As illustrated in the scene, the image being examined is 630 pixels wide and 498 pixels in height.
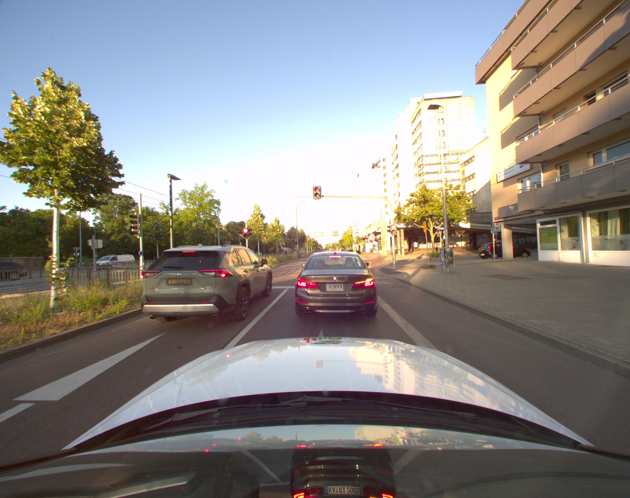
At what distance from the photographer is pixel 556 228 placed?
44.2ft

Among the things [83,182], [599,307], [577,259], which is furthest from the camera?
[577,259]

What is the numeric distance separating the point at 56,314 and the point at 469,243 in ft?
175

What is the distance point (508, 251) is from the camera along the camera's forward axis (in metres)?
17.4

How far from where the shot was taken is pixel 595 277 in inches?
310

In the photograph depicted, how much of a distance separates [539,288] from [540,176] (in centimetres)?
1164

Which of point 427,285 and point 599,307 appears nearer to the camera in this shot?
point 599,307

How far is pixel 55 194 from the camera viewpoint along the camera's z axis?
20.1ft

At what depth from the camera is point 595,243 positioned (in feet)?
37.6

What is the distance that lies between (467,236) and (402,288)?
45479mm

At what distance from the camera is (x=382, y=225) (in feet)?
145

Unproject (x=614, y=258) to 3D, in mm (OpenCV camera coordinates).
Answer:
(13450, 498, 10756)

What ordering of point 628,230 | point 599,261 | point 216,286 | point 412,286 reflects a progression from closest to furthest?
point 216,286 → point 412,286 → point 628,230 → point 599,261

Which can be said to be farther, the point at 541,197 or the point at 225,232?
the point at 225,232

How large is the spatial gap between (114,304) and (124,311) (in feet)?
3.48

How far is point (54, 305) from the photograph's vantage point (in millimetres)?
6187

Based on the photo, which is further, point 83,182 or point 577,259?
point 577,259

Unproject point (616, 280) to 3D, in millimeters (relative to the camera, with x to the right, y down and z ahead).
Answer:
(9061, 994, 7199)

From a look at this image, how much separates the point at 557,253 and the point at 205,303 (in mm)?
18135

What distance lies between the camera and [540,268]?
35.9 ft

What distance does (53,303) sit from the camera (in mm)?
6409

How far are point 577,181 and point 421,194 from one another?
21.0 metres

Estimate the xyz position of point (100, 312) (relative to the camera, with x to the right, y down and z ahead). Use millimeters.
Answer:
(-5161, 1498, 5559)
